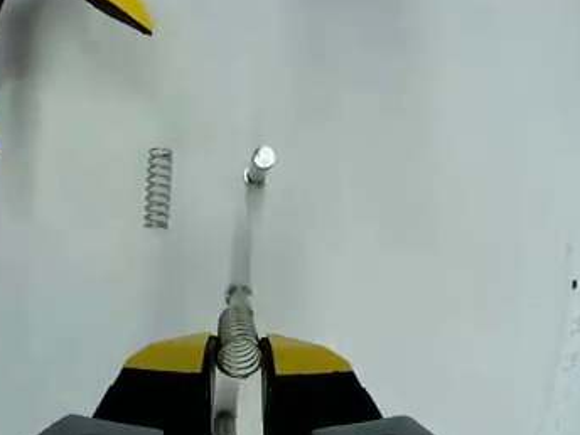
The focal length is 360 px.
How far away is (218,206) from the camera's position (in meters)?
0.231

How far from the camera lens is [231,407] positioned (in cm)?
22.3

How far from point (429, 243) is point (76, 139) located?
26.9 cm

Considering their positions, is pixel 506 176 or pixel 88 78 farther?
pixel 506 176

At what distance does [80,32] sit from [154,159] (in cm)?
13.0

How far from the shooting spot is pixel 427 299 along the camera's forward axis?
252 millimetres

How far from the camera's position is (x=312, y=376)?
87 millimetres

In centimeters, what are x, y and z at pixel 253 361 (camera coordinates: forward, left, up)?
(11.8, 1.1, -5.1)

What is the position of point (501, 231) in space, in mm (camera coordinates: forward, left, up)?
(269, -183, -17)

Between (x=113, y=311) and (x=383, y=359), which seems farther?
(x=383, y=359)

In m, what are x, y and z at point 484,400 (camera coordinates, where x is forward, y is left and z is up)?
(0.259, -0.183, -0.167)

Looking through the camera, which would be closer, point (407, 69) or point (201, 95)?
point (201, 95)

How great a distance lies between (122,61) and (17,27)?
120 millimetres

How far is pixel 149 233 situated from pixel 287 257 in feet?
0.304

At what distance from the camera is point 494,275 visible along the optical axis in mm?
265

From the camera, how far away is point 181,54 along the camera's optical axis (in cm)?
23.3

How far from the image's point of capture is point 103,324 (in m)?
0.212

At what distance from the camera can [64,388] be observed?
0.202m

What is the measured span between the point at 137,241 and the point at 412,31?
0.916 feet

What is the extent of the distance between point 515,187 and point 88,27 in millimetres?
388

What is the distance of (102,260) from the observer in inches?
8.44
